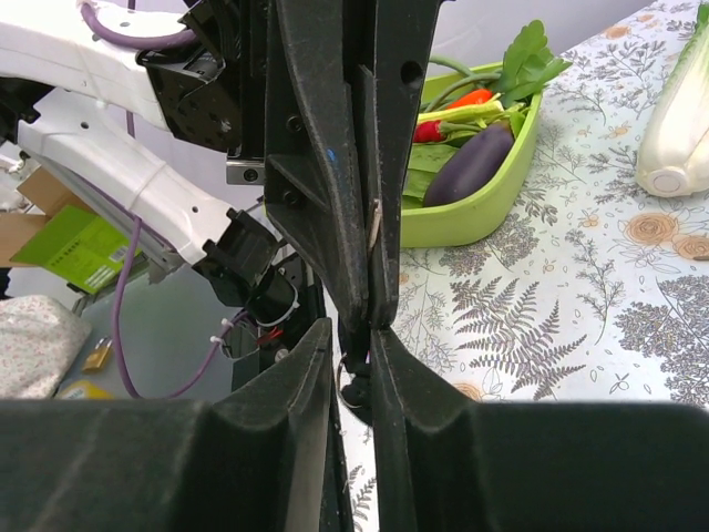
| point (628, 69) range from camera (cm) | 55.4 |
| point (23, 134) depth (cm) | 37.6 |
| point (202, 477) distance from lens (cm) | 3.3 |
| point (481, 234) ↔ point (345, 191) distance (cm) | 36.9 |
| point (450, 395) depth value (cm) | 8.1 |
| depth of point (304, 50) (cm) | 13.0 |
